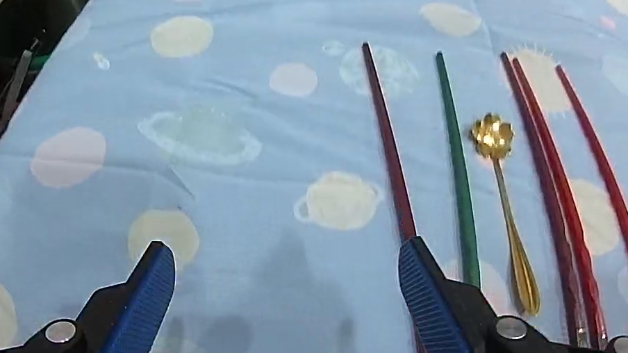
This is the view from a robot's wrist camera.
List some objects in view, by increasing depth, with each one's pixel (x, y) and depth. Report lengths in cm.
1. red chopstick: [595, 319], 15.7 cm
2. red chopstick: [575, 313], 16.0 cm
3. gold flower spoon: [492, 137], 22.5 cm

